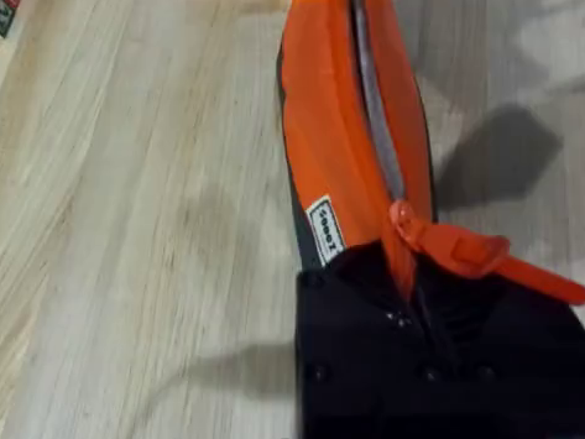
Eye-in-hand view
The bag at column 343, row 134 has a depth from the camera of twenty centimetres.
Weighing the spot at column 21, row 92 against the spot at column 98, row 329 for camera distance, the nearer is the spot at column 98, row 329.
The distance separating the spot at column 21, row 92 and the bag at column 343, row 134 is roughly twenty-nine centimetres.
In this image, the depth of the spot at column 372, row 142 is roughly nineteen centimetres.
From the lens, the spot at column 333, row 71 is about twenty centimetres away.
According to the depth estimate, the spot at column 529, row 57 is thirty-one centimetres from the camera.
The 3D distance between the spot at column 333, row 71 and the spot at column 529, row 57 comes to nineteen centimetres.
